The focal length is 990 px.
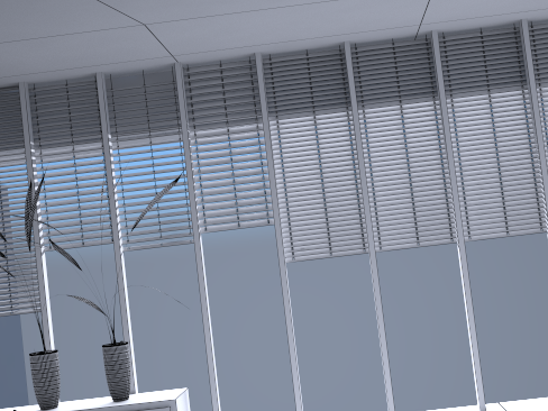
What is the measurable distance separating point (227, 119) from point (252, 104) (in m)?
0.24

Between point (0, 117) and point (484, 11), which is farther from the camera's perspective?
point (0, 117)

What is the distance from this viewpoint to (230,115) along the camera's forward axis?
811cm

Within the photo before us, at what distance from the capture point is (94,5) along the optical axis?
6.02 metres

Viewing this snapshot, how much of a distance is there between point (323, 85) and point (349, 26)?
0.79 m

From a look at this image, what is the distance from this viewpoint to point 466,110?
797 cm

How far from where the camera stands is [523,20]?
785 centimetres

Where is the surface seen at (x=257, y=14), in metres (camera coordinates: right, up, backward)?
(-0.11, 1.30, -6.70)

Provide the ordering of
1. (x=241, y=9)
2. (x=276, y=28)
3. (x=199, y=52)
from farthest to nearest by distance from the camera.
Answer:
(x=199, y=52)
(x=276, y=28)
(x=241, y=9)

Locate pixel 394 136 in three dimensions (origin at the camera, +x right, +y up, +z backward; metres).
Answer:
(0.98, 0.56, -8.02)

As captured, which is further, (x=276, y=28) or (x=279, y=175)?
(x=279, y=175)

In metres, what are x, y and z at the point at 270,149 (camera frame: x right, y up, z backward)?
(-0.03, 0.45, -7.95)

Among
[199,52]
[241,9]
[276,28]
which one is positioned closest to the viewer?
[241,9]

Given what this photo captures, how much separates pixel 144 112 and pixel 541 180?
332cm

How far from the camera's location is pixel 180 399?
752cm

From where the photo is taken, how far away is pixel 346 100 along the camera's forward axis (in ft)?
26.4

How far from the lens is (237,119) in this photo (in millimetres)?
8307

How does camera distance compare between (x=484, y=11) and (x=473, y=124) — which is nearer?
(x=484, y=11)

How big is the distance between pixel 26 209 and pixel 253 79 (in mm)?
2081

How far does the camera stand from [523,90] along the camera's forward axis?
797 cm

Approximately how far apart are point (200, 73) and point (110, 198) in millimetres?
1260

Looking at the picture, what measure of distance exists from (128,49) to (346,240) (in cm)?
229

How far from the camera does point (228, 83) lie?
832cm
